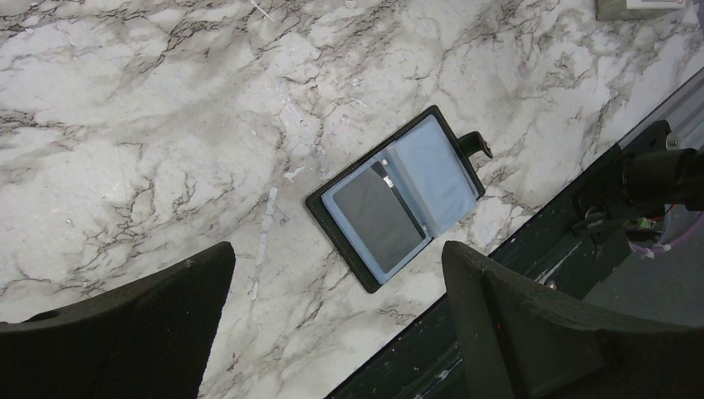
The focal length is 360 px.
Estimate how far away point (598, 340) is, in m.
0.06
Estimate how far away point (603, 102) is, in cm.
43.5
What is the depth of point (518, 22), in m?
0.38
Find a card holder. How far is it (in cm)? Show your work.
Pixel: (397, 199)
Edge pixels: (336, 247), (482, 140)
Size in pixels = √((482 - 336)² + (247 - 140)²) = 181 px
Actual size ≈ 16.9 cm
Depth = focal length · actual size / size in pixels = 360 · 16.9 / 181 = 33.6 cm
